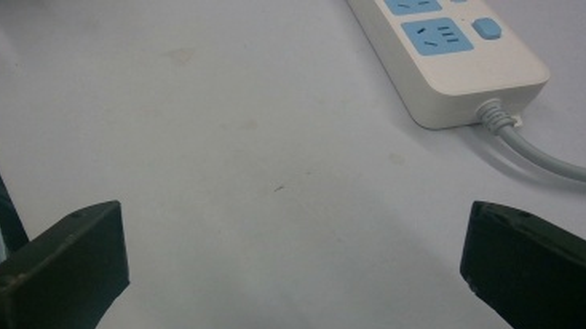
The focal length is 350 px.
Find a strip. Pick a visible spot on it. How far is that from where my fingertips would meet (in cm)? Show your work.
Where the fingertips would meet: at (290, 218), depth ≈ 11.2 cm
Strip: at (452, 55), depth ≈ 20.0 cm
Forward = object depth - fingertip depth = 20.0 - 11.2 = 8.8 cm
Right of the fingertips ≈ 10.2 cm
Down from the fingertips ≈ -8.8 cm
Total distance = √(forward² + right² + down²) = √(8.8² + 10.2² + (-8.8)²) = 16.1 cm
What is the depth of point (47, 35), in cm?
27.1
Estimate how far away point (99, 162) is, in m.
0.20
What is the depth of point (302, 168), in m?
0.19
